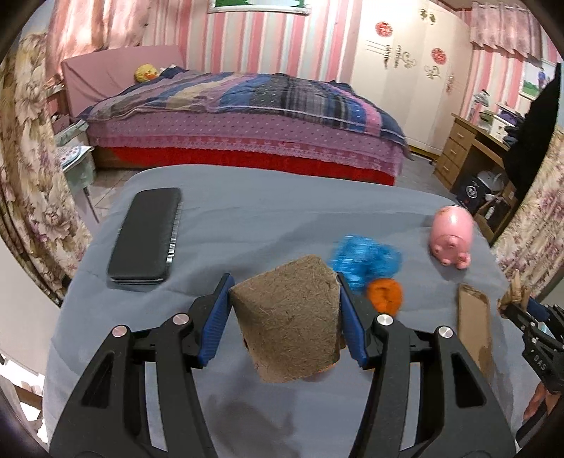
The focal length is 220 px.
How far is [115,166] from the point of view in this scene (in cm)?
118.0

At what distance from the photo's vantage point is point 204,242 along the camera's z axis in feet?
0.809

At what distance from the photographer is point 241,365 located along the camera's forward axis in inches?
6.09

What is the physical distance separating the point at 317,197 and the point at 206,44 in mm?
3131

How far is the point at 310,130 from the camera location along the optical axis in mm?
1011

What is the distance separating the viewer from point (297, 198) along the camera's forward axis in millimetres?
325

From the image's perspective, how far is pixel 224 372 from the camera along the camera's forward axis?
0.483 ft

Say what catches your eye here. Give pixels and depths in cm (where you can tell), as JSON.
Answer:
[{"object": "wooden desk", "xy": [469, 148]}, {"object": "bed", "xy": [246, 116], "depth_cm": 98.1}, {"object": "cream wardrobe", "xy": [416, 77], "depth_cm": 170.4}]

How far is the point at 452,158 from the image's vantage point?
63.59 inches

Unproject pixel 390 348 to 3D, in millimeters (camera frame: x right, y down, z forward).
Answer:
(36, 41, 56)

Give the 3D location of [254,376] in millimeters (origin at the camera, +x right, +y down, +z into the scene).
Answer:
(-23, 128, 149)

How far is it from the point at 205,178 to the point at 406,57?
8.649 ft

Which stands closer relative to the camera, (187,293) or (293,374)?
(293,374)

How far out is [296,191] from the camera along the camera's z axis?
342 millimetres

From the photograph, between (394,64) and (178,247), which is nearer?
(178,247)

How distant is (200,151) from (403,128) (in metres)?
2.323

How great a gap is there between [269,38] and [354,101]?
203.1 cm

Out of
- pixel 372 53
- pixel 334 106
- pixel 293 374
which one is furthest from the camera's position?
pixel 372 53
